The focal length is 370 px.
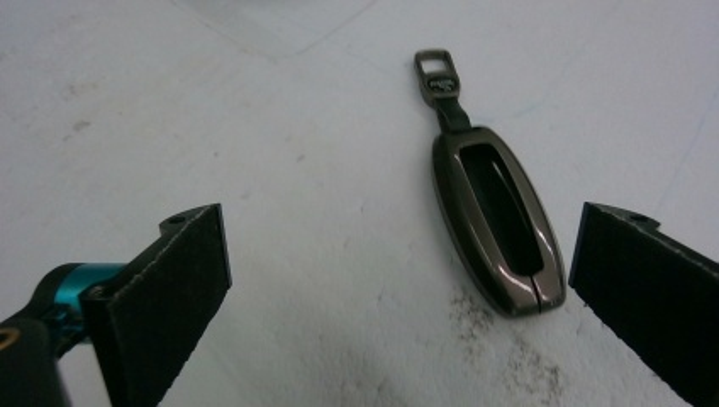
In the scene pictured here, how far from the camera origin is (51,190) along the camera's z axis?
0.595 feet

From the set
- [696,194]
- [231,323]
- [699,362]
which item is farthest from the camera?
[696,194]

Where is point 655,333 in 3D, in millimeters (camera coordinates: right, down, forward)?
(59, 26, 72)

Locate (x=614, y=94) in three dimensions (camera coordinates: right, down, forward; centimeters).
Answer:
(14.0, -6.0, 20.0)

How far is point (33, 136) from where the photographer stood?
199 mm

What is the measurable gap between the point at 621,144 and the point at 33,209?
0.290 m

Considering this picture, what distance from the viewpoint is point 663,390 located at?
0.130 metres

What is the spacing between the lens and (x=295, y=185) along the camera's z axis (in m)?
0.178

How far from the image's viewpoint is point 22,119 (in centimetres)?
20.6

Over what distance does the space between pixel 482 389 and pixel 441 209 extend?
7.4cm

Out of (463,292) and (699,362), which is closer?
(699,362)

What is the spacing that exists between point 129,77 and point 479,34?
0.704 feet

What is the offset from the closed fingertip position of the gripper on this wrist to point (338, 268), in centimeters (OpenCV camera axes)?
(-1.8, 2.1, 4.5)

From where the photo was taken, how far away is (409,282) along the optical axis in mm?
153

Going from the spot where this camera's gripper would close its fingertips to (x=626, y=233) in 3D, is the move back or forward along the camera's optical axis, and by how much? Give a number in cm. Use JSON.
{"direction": "back", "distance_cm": 3.5}

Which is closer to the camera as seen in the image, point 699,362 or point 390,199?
point 699,362

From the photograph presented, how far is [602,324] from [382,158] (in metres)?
0.116

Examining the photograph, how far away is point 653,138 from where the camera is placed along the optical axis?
7.26 inches

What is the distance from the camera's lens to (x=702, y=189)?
0.555 ft

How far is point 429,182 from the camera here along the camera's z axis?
17.6 cm

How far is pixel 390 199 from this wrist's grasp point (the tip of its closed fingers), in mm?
61

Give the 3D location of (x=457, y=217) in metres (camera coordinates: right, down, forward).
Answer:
(0.040, 0.006, 0.151)

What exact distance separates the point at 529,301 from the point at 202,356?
12.5 cm

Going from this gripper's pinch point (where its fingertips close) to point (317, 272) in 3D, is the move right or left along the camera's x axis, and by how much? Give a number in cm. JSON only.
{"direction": "left", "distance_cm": 2.6}

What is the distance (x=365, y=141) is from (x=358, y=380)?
0.365 ft

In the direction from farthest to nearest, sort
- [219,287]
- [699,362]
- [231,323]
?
[231,323] → [219,287] → [699,362]

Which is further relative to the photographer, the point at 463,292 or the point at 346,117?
the point at 346,117
